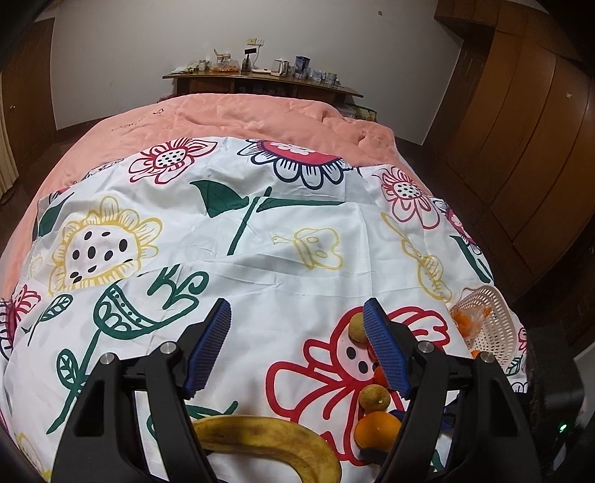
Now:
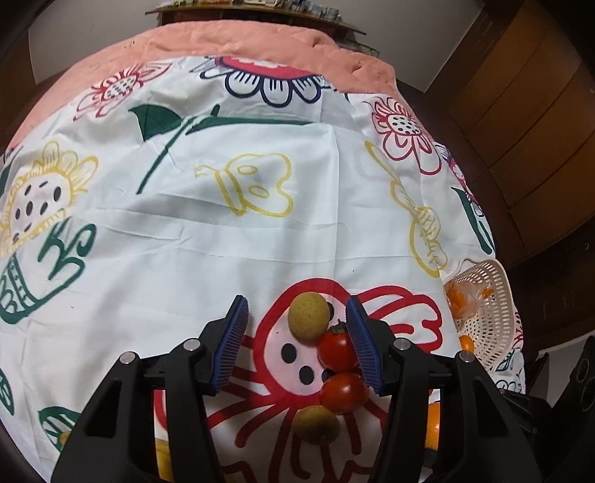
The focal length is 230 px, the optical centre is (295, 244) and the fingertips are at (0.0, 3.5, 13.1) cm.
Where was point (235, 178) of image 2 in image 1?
[306, 245]
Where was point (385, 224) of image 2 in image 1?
[400, 269]
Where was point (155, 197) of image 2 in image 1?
[255, 256]
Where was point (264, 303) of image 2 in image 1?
[333, 322]
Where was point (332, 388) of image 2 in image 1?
[379, 375]
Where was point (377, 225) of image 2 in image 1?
[395, 270]
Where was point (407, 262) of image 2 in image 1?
[417, 291]
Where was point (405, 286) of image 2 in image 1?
[418, 306]
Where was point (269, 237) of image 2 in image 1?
[331, 282]
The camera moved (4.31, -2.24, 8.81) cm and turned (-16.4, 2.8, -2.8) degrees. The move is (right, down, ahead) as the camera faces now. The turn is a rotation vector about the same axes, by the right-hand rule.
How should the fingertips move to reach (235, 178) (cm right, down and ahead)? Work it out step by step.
In image 1: (306, 245)
Lens distortion: small
Corrected for the turn = (306, 245) rotated by (16.4, -2.8, 2.8) degrees = (296, 178)
Shift in x = 296 - 235 = 61 px
Pixels from centre = 296 - 295 = 1 px
Depth = (focal length * move right - pixels from centre * move ahead) / shift = (230 * 4.31 - 1 * 8.81) / 61 = (991.3 - 8.81) / 61 = 982.49 / 61 = 16.1 cm
Right of the camera ≈ -4.4 cm
Down from the camera ≈ -4.9 cm
From the fingertips = (right, down, depth) - fingertips = (-4.4, -4.9, 16.1) - (0.0, 3.5, 13.1) = (-4.4, -8.4, 3.0) cm
Between the fingers? no
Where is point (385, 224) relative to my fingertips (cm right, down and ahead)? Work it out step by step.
In image 1: (400, 269)
Lens distortion: too large to triangulate
Estimated depth ≈ 17.5 cm
Right of the camera ≈ 7.3 cm
Down from the camera ≈ -1.6 cm
From the fingertips = (right, down, depth) - fingertips = (7.3, -1.6, 17.5) - (0.0, 3.5, 13.1) = (7.3, -5.1, 4.4) cm
Between the fingers? no
